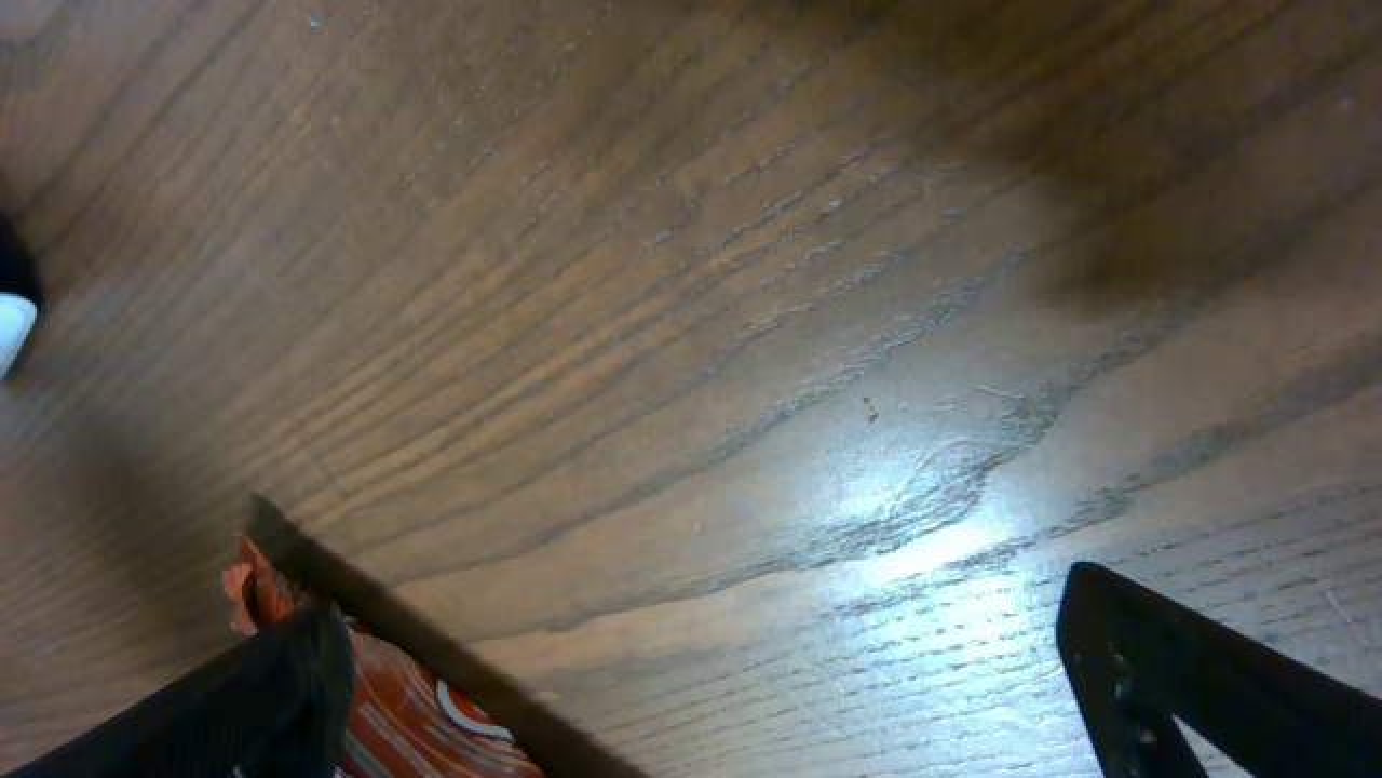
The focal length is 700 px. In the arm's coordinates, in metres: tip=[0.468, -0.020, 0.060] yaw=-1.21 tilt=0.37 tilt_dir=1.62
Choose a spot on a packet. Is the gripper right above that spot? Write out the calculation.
Packet: pixel (419, 733)
Going straight down, the gripper lands at: (792, 455)
Gap right in the image: about -0.108 m
Gap up in the image: about -0.105 m
Image right, in the arm's axes = (cos(yaw), sin(yaw)) = (cos(-1.21), sin(-1.21)) = (0.353, -0.936)
Image up, in the arm's axes = (-sin(yaw), cos(yaw)) = (0.936, 0.353)
Move = gap right * image right + gap up * image up = -0.108 * (0.353, -0.936) + (-0.105) * (0.936, 0.353) = (-0.136, 0.064) m
New position = tip + move = (0.468, -0.020) + (-0.136, 0.064) = (0.332, 0.044) m
Distance to move = sqrt((-0.136)^2 + 0.064^2) = 0.150 m
Lined up (within 0.02 m)? 0.150 >= 0.02, so no
